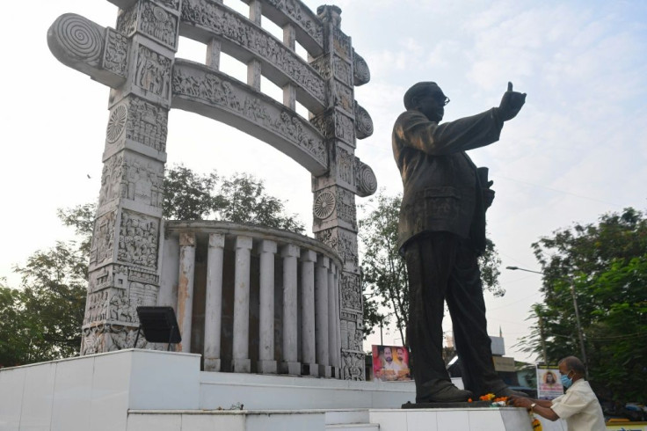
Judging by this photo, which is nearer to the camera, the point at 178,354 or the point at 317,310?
the point at 178,354

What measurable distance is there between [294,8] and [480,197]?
33.6ft

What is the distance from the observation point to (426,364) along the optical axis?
15.3ft

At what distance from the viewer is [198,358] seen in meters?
5.35

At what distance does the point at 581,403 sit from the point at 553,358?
59.8 feet

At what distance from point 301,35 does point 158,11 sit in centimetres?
494

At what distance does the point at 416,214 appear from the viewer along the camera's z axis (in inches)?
194

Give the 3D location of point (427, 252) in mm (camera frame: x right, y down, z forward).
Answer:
(972, 340, 4867)

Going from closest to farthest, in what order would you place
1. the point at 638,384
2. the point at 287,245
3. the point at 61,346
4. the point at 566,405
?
the point at 566,405
the point at 287,245
the point at 638,384
the point at 61,346

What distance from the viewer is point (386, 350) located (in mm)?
22250

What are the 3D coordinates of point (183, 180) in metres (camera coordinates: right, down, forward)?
(-6.27, -1.55, 23.33)

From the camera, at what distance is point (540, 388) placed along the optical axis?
54.4ft

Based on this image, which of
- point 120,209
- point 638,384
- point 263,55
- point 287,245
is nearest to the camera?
point 120,209

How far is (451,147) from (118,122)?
656 cm

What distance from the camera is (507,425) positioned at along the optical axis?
364 cm

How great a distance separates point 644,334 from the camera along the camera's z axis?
13945 mm

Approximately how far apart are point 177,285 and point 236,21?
6196 mm

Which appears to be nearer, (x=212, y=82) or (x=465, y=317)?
(x=465, y=317)

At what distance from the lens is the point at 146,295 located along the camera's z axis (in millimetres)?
8484

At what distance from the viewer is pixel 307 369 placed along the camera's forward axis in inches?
395

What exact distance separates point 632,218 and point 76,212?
2582 centimetres

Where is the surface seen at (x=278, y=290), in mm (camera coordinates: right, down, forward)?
(-920, 1528, 10602)

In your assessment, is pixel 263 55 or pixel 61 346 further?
pixel 61 346
